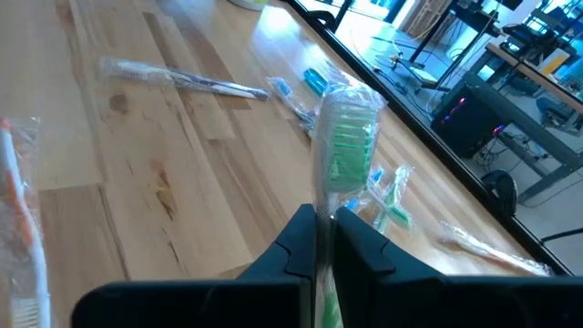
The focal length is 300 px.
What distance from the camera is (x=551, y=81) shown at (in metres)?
2.388

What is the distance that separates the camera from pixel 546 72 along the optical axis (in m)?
2.481

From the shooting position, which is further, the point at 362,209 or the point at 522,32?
the point at 522,32

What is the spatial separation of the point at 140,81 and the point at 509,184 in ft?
1.826

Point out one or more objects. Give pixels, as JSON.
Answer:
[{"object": "clear wrapper", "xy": [346, 137]}]

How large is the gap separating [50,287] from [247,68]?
1.208 feet

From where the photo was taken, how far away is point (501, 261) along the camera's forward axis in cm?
39.0

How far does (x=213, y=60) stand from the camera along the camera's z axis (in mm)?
435

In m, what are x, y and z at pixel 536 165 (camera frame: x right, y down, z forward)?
(2.230, 0.017, 2.713)

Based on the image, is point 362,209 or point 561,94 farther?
point 561,94

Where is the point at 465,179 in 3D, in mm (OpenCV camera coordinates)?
(284, 28, 497)

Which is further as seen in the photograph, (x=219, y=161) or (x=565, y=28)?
(x=565, y=28)

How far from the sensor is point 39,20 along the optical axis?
332 mm

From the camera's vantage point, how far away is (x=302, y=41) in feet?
2.117

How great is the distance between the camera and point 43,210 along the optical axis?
0.665 feet

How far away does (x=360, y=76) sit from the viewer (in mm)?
644

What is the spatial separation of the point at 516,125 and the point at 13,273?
3214 millimetres

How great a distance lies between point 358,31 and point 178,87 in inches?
170.85
